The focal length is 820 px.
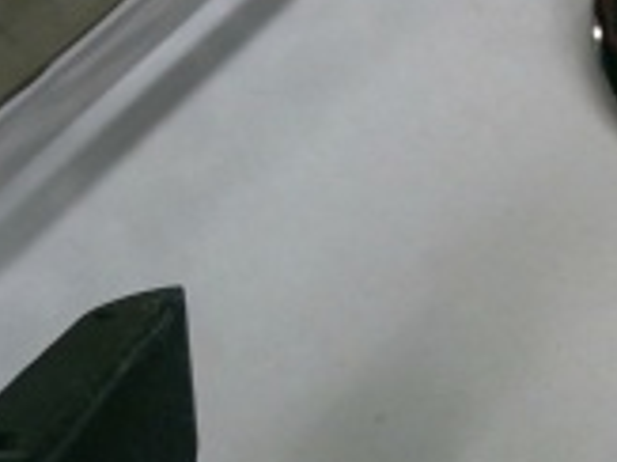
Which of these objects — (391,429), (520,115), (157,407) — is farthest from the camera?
(520,115)

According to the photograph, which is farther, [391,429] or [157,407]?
[391,429]

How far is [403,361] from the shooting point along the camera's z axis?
0.510 feet

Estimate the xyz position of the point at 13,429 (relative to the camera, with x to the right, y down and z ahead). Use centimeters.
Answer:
(-2.4, 1.6, 7.0)

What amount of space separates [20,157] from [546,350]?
11.1 centimetres

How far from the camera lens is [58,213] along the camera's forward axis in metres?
0.169

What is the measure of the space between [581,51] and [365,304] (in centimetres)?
7.4

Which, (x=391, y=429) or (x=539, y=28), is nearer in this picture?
(x=391, y=429)

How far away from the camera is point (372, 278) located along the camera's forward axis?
161mm

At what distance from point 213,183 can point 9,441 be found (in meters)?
0.104

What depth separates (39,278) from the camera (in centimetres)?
16.4

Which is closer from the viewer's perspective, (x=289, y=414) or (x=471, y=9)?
(x=289, y=414)

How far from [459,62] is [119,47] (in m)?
0.072

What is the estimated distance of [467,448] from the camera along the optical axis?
0.489 ft

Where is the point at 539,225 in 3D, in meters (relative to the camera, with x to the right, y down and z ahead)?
(0.047, -0.001, 0.163)

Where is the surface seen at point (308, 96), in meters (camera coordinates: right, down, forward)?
(0.001, -0.028, 0.175)

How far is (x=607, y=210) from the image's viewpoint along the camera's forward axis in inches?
6.44

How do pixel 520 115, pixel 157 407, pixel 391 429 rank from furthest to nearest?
1. pixel 520 115
2. pixel 391 429
3. pixel 157 407

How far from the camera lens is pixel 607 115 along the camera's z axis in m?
0.171

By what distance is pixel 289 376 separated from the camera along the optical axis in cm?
15.6

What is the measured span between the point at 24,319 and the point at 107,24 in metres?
0.064

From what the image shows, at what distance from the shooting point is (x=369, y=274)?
16.1 cm

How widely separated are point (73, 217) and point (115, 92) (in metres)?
0.028
